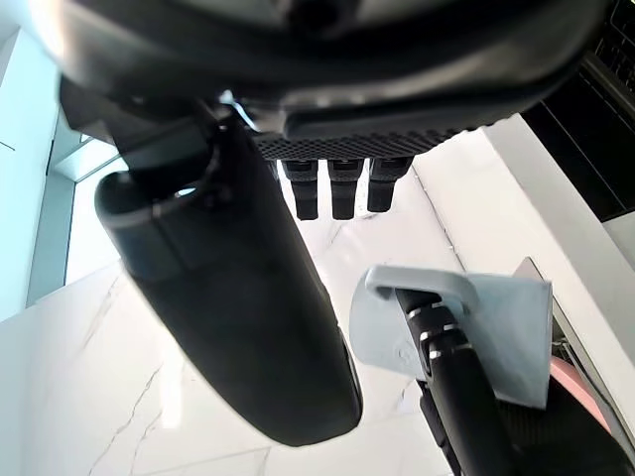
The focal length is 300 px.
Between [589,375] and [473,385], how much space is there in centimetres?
32.1

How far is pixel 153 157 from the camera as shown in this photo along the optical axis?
49 mm

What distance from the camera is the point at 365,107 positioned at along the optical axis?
49mm

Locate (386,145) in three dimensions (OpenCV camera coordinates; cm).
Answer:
(1.7, -2.5, 7.8)

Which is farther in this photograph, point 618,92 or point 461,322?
point 618,92

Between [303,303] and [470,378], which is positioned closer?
[303,303]

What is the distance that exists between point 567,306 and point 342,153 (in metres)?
0.368

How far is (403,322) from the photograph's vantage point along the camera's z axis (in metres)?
0.194

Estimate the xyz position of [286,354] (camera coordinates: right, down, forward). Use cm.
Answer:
(-0.8, 2.5, 6.6)

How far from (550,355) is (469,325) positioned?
1.56 inches

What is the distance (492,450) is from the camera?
11.6cm

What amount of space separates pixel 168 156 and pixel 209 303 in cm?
2.7

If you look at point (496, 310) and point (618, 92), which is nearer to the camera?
point (496, 310)

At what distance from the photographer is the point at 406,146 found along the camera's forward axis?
7.9 cm

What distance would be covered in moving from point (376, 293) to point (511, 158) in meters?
0.250

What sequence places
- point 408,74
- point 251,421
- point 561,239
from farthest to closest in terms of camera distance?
1. point 561,239
2. point 251,421
3. point 408,74

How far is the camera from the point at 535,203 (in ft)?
0.992

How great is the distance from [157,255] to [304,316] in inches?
1.23

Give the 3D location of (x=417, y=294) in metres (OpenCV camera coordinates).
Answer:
(0.056, 0.030, 0.176)

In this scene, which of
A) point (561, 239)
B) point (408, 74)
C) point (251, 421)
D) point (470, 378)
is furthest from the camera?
point (561, 239)

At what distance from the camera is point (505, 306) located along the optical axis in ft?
0.531

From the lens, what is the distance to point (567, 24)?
4.1 cm

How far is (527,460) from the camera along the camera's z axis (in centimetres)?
12.2
